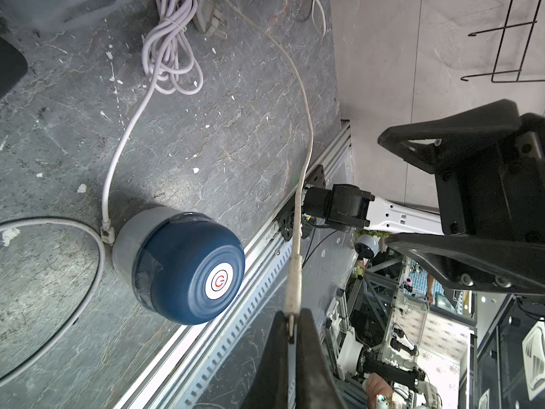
The camera depth at the spot at (194, 207) is 0.305 meters.
Measured from the camera, the spot at (361, 155) is 0.730 meters away.
Going straight from the spot at (161, 252) to the spot at (361, 155) covers 0.687 meters.
The spot at (196, 150) sits deeper in the scene than the spot at (161, 252), by 0.102 meters.
As for the spot at (368, 378) and the spot at (467, 135), the farther away is the spot at (368, 378).
The real-world distance between the spot at (467, 135) and the spot at (368, 378) is approximately 1.018 meters.
The z-distance from the camera to the spot at (538, 167) is 0.111 meters.
